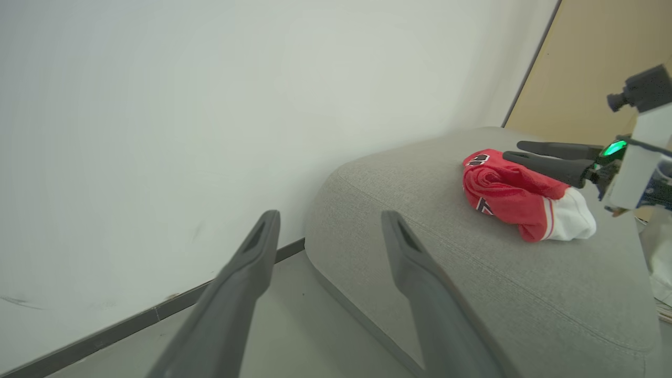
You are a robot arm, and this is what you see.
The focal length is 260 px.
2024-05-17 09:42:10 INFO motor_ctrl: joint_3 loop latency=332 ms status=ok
What's farther from the viewpoint: the tan panel located at (588,78) or the jersey located at (504,194)? -> The tan panel.
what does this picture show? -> a robot gripper with a green light reaching over a bunched-up red and white garment on a grey padded surface, seen from between another gripper's fingers.
Is the spot at pixel (420,43) nearer to the camera than the spot at pixel (563,123), or the other way round? -> The spot at pixel (420,43).
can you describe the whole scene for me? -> a crumpled red and white piece of clothing lies on a grey, rounded padded surface next to a plain pale wall. another robot gripper with a green light reaches in from the right, while two dark gripper fingers stick up from the bottom of the view. there's a smooth grey floor on the left and a tan panel in the top right.
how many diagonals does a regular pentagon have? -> a regular pentagon has five diagonals.
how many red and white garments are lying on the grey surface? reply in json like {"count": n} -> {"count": 1}
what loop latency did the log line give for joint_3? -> 332 ms
